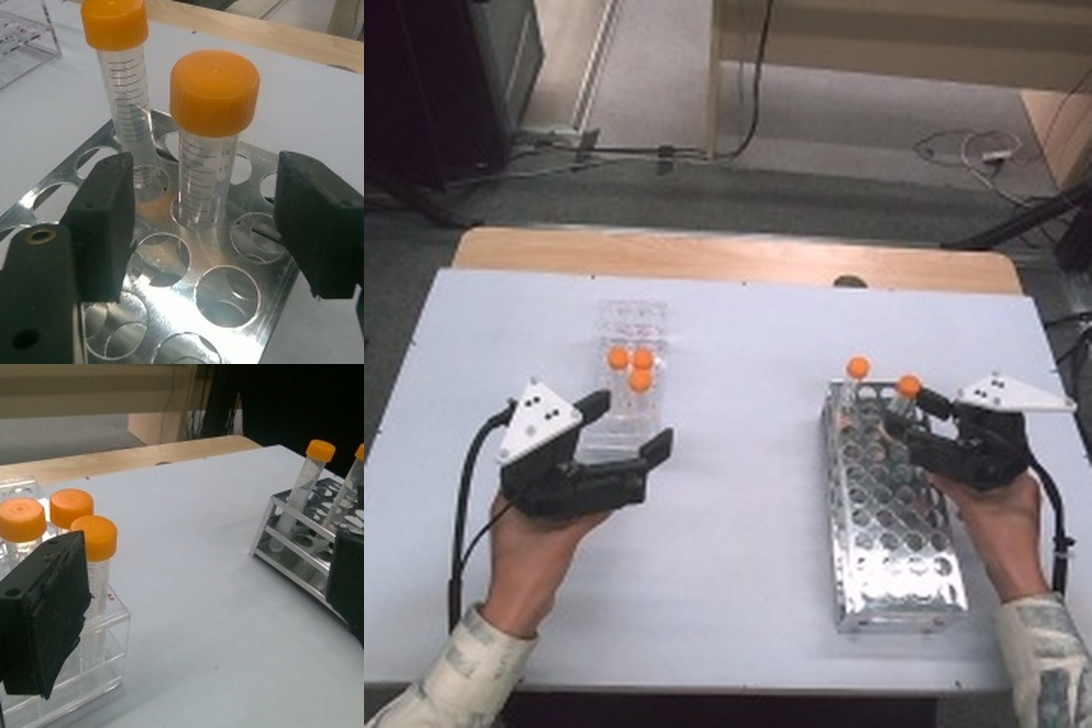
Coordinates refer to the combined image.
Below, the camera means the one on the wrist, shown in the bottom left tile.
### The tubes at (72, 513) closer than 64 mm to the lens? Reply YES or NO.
NO

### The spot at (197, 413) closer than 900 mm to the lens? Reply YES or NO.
NO

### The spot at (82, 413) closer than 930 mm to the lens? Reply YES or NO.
NO

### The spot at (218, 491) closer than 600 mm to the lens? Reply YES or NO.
YES

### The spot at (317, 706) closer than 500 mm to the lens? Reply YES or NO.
YES

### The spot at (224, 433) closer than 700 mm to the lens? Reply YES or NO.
NO

